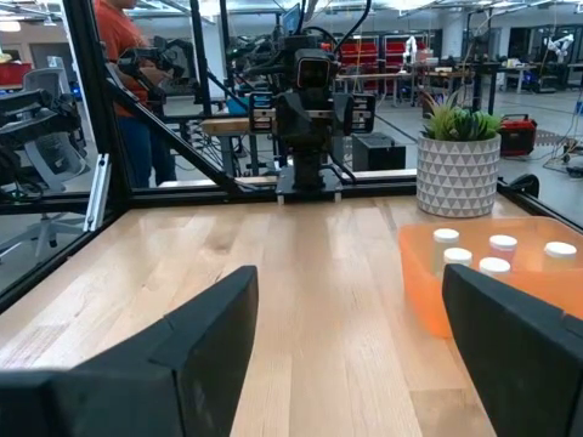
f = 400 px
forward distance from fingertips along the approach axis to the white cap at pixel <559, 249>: 264 millimeters.
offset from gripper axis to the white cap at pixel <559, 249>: 228 millimeters to the right / 114 millimeters down.
